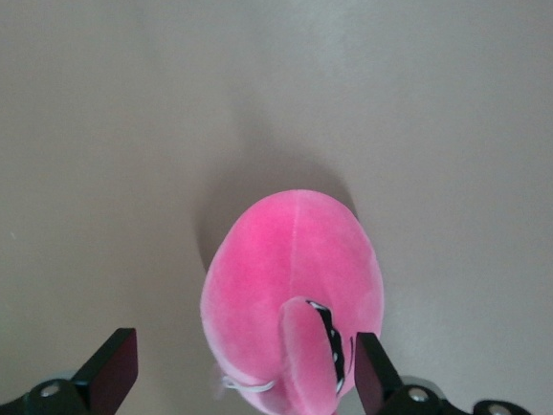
> What's the range from the camera to the surface at (81,340) in millimeters?
413
> Length of the straight line joining the surface at (467,253) and the surface at (145,276) in millimeters?
316
> Out of the surface at (209,403) and the surface at (80,54), which one is the farther away?
surface at (209,403)
> What distance is the surface at (116,189) from the camera at in millimeters?
365
> Not the pixel distance, the real one: how far is the surface at (209,403) from the surface at (80,54) in millimeters?
386
> Let me know the depth of the surface at (467,253). Report lengths in millimeters.
341
> Order the surface at (145,276) and the surface at (289,206) by distance to the camera: which is closest?
surface at (289,206)
